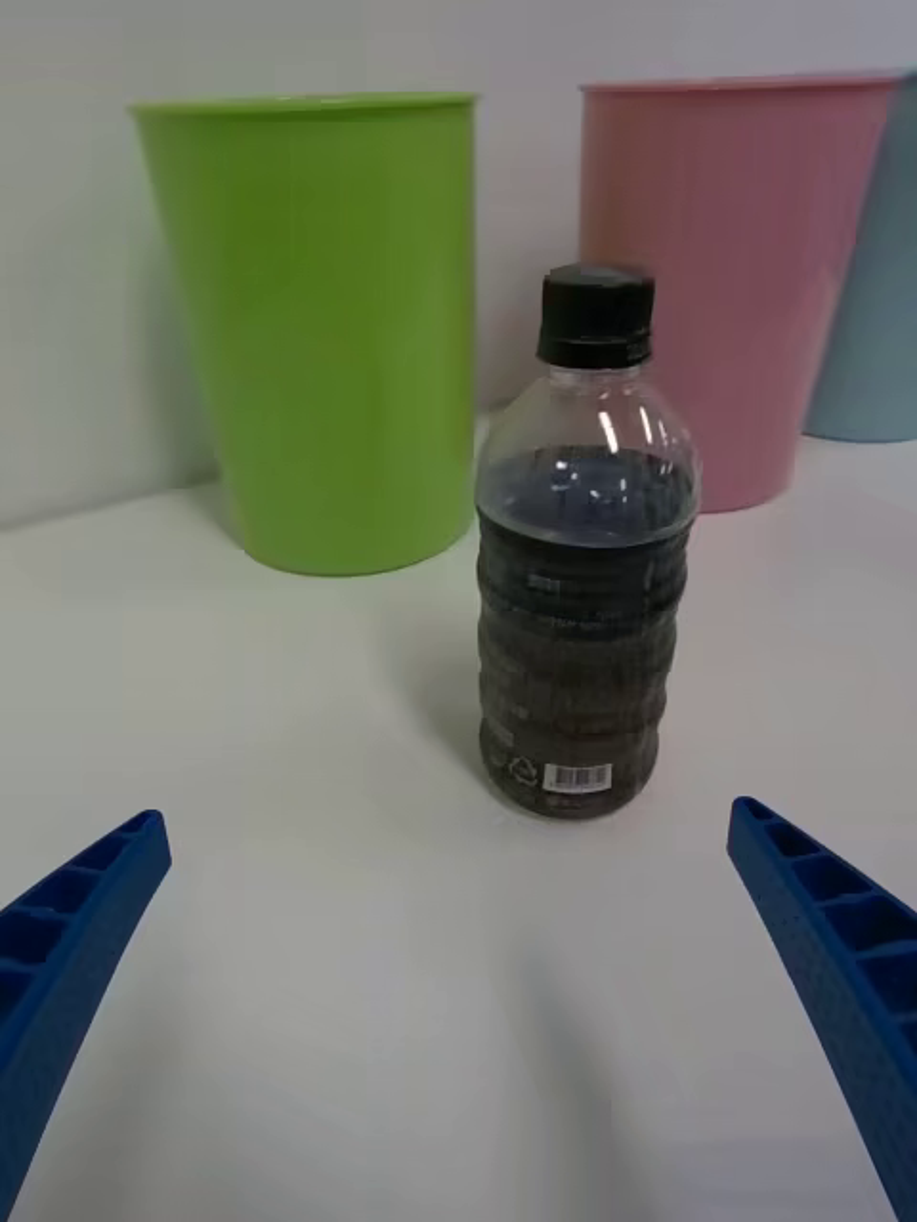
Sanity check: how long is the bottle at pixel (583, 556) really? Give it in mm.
182 mm
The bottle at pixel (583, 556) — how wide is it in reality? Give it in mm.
63 mm
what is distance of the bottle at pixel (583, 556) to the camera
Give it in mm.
210 mm
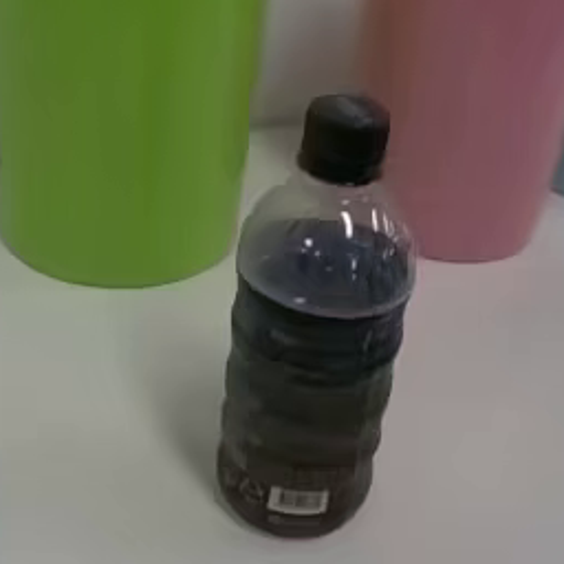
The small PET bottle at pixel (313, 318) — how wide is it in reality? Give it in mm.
65 mm
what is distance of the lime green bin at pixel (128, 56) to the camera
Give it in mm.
435 mm
